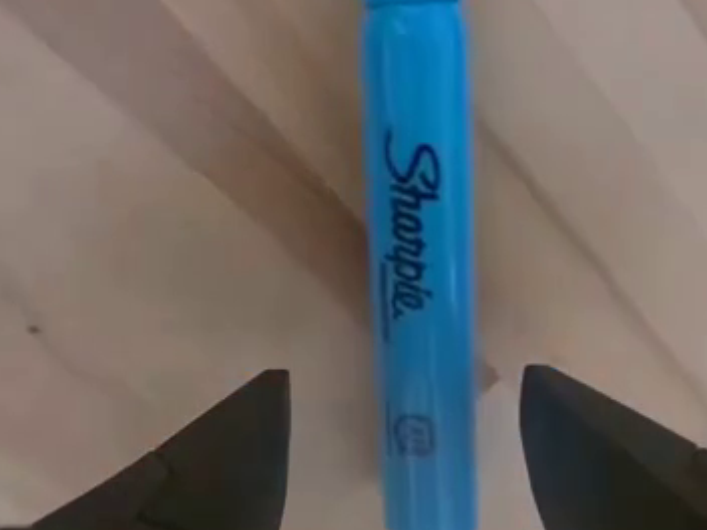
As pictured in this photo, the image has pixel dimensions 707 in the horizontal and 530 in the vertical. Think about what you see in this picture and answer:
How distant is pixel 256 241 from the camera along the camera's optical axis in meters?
0.119

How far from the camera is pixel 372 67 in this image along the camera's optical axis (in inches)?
3.84

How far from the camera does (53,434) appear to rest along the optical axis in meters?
0.129

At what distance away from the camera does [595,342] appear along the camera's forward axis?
0.130 meters

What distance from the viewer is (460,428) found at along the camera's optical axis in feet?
0.376

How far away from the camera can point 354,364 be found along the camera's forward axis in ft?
0.418

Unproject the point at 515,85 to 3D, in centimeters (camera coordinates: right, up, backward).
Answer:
(2.8, 3.1, -11.4)

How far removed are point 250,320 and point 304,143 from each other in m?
0.035

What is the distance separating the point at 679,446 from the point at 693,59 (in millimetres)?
73

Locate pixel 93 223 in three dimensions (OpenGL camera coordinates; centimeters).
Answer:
(-4.7, 0.7, -11.7)

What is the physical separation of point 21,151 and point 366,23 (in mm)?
64

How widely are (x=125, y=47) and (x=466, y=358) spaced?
78 mm

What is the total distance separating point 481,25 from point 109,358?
3.59 inches

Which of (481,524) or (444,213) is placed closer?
(444,213)

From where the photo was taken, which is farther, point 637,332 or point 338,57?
point 637,332

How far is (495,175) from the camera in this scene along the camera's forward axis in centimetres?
11.8

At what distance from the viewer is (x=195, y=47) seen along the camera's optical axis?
109mm

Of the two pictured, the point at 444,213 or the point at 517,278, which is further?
the point at 517,278

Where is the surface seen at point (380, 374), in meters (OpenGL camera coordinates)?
(0.005, -0.019, -0.114)

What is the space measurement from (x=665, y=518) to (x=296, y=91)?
0.084 meters

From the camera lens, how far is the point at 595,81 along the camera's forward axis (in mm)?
114
